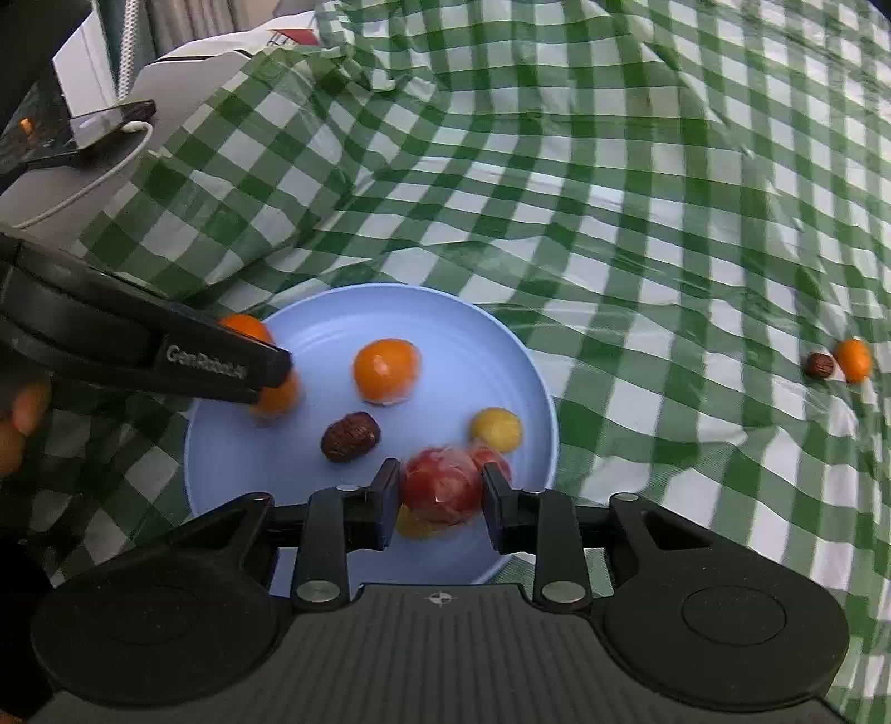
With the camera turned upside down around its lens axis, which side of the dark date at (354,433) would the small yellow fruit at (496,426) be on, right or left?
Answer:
Left.
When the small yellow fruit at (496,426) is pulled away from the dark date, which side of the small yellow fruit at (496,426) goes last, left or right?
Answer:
Left.
